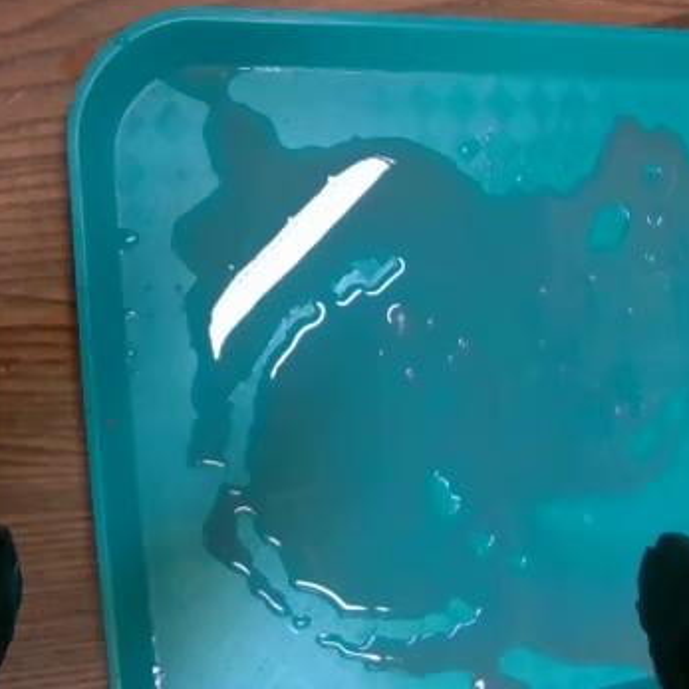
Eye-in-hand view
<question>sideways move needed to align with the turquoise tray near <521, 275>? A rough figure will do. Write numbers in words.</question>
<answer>eight centimetres right</answer>
